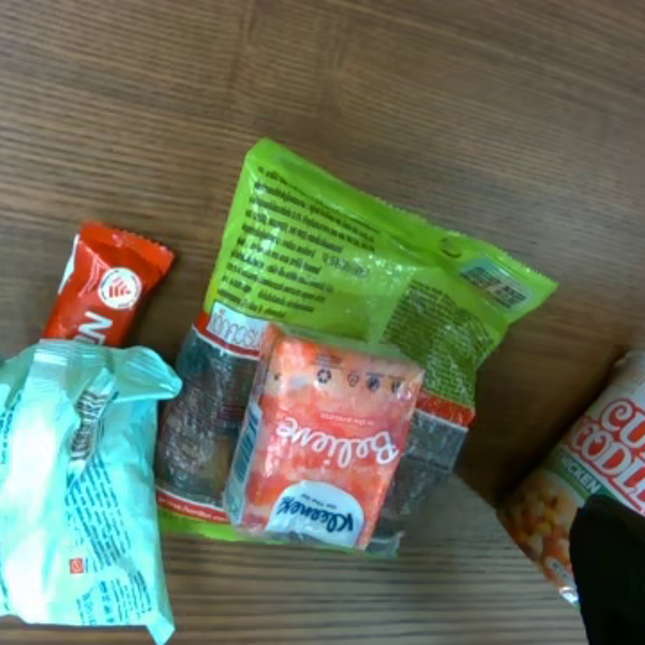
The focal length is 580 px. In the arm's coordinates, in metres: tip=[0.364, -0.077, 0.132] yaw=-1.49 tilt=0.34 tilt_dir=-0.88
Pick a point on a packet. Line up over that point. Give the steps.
Packet: pixel (56, 404)
Where the gripper would land: (186, 327)
Gap right in the picture ~ -0.043 m
Gap up in the picture ~ -0.013 m
Picture right, in the arm's axes = (cos(yaw), sin(yaw)) = (cos(-1.49), sin(-1.49)) = (0.081, -0.997)
Picture up, in the arm's axes = (-sin(yaw), cos(yaw)) = (0.997, 0.081)
Move = gap right * picture right + gap up * picture up = -0.043 * (0.081, -0.997) + (-0.013) * (0.997, 0.081) = (-0.016, 0.042) m
Goal = tip + move = (0.364, -0.077) + (-0.016, 0.042) = (0.348, -0.035) m
Length of the move = sqrt((-0.016)**2 + 0.042**2) = 0.045 m
Lined up already (within 0.02 m)? 0.045 >= 0.02, so no
